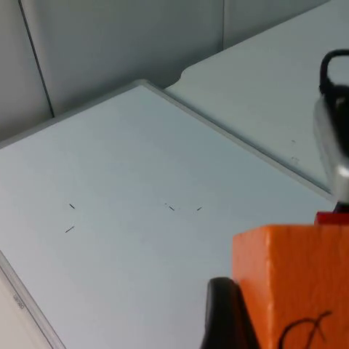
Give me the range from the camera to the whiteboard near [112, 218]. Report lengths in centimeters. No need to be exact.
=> 58 cm.
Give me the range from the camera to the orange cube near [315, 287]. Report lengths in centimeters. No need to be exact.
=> 9 cm.
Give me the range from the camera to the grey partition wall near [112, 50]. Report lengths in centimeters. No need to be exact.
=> 80 cm.
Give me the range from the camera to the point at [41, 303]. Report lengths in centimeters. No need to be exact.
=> 50 cm.
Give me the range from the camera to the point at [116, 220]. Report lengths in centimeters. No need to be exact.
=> 58 cm.
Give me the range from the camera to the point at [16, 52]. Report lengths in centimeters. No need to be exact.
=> 70 cm.
